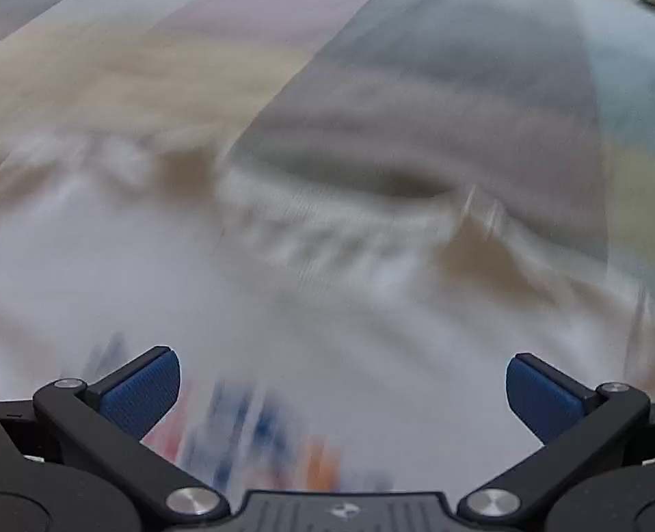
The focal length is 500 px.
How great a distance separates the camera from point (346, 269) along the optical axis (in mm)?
252

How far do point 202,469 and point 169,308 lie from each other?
0.269 feet

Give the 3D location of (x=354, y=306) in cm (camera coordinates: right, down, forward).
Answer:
(1.3, 1.9, 23.9)

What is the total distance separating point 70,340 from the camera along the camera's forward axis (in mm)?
220

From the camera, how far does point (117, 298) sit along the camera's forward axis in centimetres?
23.8

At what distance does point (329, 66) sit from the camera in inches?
15.11

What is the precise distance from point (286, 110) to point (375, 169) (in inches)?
3.34

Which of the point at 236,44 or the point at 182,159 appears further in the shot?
the point at 236,44

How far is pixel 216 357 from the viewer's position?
8.64 inches

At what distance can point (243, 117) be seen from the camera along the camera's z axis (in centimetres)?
33.5

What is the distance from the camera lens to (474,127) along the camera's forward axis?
1.110 ft

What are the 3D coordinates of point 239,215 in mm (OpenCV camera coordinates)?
(-47, -27, 272)

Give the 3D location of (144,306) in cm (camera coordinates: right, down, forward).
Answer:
(-8.8, 2.0, 23.5)

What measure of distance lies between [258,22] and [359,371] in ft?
1.19

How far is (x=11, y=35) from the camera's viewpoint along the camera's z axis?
0.43 meters

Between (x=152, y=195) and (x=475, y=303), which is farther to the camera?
(x=152, y=195)

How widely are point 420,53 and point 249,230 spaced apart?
0.819 ft

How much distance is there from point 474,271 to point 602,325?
74 mm

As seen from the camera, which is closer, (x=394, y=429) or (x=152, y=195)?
(x=394, y=429)

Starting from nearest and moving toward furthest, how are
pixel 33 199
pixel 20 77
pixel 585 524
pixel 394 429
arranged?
pixel 585 524 < pixel 394 429 < pixel 33 199 < pixel 20 77

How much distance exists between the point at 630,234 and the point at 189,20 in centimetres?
42.4

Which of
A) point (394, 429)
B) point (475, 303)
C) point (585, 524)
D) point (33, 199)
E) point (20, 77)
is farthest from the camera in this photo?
point (20, 77)

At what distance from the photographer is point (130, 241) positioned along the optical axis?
262mm
